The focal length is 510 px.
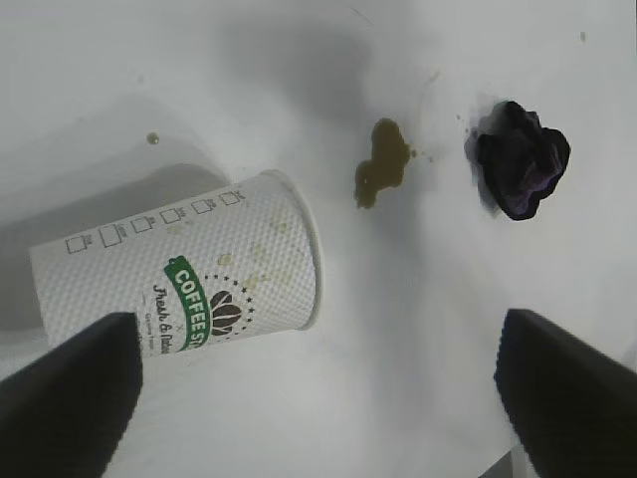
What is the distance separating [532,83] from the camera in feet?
1.606

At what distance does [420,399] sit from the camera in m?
0.449

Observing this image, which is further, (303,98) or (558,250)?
(558,250)

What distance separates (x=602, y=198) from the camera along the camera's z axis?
23.75 inches

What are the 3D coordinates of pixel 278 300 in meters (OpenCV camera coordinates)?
(-0.022, 0.035, 0.239)

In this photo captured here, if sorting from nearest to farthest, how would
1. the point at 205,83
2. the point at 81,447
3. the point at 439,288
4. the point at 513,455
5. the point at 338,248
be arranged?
the point at 81,447
the point at 205,83
the point at 338,248
the point at 439,288
the point at 513,455

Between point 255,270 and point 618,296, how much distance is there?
59.8 cm

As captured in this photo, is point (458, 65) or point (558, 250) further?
point (558, 250)

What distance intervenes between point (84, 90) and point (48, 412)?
215 mm

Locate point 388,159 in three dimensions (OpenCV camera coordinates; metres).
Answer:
(0.048, -0.049, 0.388)

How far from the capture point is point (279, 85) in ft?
1.065

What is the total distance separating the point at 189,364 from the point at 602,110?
1.697ft

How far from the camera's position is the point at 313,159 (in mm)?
346

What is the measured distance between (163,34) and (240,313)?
158 mm

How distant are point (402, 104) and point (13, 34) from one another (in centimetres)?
25.2

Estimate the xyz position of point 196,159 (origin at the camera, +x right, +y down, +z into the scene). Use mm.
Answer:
(-75, -38, 299)

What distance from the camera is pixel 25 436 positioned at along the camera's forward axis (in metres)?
0.078

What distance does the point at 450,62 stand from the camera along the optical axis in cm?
41.6

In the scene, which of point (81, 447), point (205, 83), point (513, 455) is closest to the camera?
point (81, 447)

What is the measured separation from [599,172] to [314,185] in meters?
0.404

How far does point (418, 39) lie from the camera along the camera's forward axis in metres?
0.391

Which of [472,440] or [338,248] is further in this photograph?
[472,440]

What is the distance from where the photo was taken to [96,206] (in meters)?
0.269
